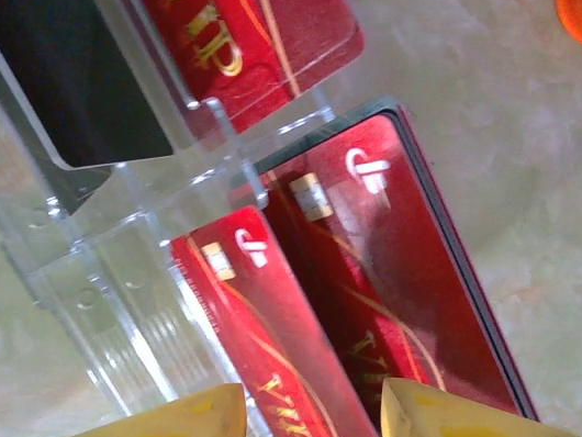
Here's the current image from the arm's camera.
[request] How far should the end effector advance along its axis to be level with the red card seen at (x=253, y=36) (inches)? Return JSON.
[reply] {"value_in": 1.4}
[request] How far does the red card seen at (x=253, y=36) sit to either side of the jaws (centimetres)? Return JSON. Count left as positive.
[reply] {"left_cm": 1.3}
